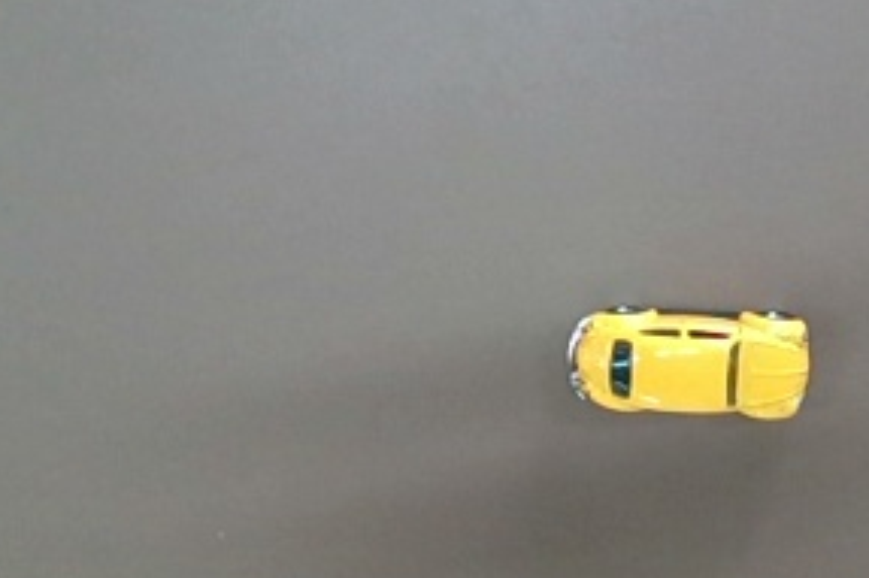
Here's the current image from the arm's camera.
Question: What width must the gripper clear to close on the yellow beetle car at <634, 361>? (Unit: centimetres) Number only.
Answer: 4.5

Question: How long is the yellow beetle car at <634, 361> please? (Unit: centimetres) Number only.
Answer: 10.9

